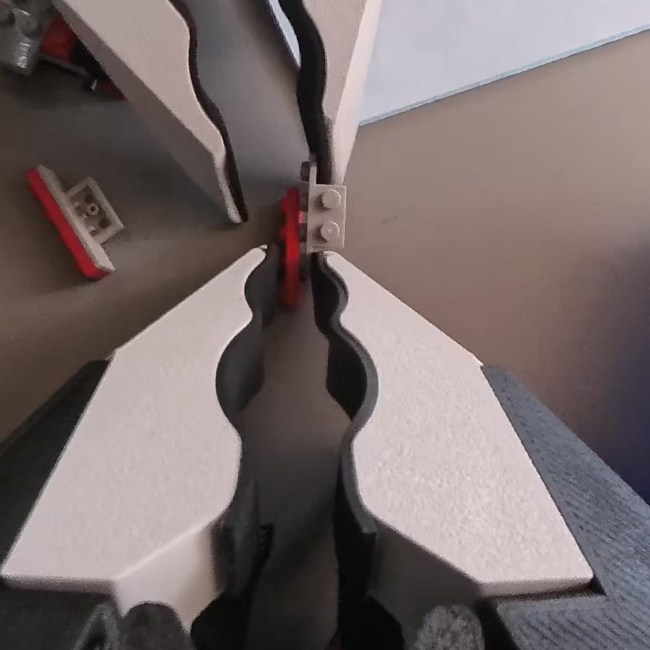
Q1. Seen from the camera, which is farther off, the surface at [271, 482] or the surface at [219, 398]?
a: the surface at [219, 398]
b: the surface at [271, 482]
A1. b: the surface at [271, 482]

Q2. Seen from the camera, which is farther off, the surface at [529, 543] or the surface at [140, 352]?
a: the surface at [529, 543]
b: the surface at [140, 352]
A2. b: the surface at [140, 352]

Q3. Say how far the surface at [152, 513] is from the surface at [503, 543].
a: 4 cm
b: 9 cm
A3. a: 4 cm

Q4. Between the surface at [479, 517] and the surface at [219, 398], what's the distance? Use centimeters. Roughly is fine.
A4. 4 cm

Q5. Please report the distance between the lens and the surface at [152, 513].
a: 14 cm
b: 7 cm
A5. b: 7 cm

